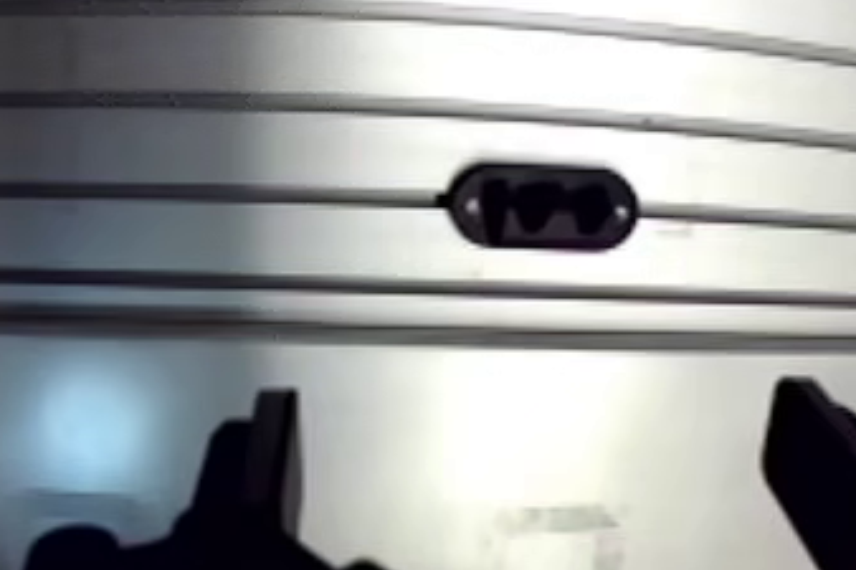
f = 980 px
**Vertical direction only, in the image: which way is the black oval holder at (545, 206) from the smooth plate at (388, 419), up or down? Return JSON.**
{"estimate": "up"}

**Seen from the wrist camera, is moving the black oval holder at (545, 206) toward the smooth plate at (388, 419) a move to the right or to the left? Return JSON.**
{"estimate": "left"}

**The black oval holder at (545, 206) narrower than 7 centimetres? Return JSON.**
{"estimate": true}

